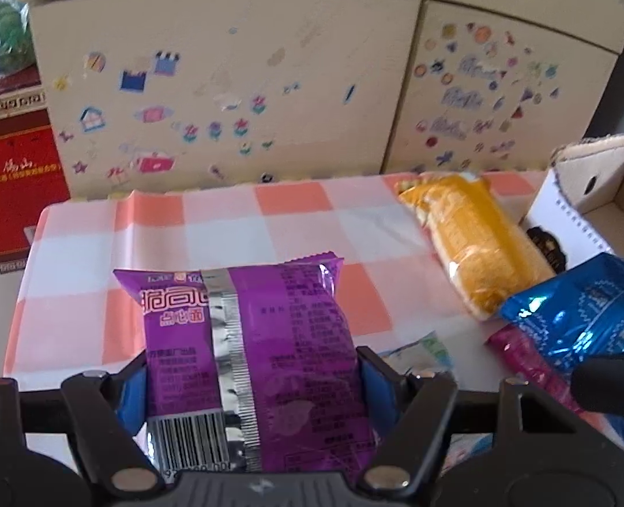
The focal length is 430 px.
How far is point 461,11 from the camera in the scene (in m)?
0.27

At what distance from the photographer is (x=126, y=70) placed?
0.24m

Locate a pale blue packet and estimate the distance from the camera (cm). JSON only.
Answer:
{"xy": [416, 355], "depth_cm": 21.2}

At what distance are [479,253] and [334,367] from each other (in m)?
0.16

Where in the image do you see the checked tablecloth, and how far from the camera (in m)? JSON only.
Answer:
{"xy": [307, 211], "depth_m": 0.315}

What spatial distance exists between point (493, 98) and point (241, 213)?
0.804 ft

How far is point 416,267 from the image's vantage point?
0.28 meters

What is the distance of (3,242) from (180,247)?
1.389 feet

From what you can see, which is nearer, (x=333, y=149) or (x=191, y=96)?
(x=191, y=96)

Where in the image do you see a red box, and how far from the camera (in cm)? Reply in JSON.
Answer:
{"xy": [1, 176], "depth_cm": 43.1}

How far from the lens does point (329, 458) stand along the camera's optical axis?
0.12 m

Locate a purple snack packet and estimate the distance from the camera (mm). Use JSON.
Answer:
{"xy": [249, 355], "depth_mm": 123}

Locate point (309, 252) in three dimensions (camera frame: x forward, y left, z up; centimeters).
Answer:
(28.4, 0.1, 0.1)

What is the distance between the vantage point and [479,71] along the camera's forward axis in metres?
0.32

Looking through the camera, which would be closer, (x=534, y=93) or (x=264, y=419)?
(x=264, y=419)

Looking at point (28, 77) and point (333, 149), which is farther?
point (28, 77)

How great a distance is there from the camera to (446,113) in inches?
13.57

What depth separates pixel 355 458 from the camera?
0.385 feet

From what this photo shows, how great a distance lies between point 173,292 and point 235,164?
0.21 meters

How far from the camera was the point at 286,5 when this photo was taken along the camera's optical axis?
243 mm

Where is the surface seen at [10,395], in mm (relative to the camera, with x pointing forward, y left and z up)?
(73, 65, -32)
